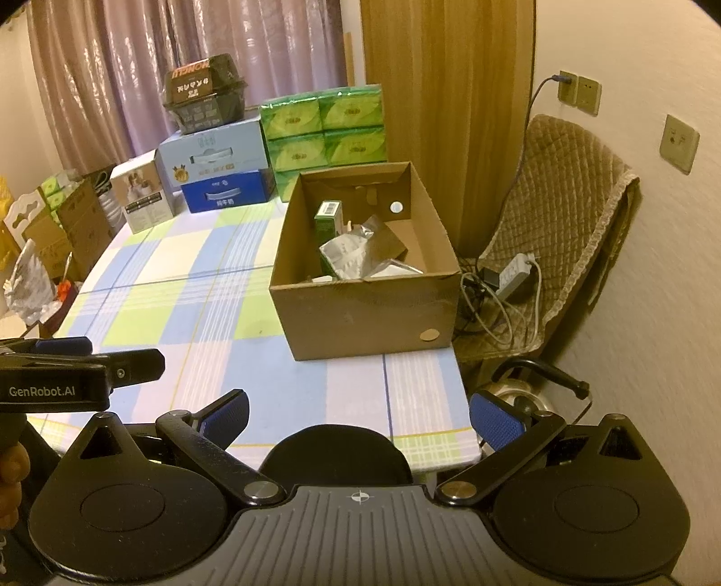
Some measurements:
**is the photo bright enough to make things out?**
yes, it's well lit

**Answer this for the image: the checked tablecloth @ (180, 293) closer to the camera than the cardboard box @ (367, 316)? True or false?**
False.

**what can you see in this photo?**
a table with a checked cloth, an open cardboard box, green packs, other boxes, a covered chair with cables, curtains, wall sockets and a black gripper.

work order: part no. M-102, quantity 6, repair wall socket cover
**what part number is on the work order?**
M-102

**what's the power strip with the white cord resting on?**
the chair with the quilted cover

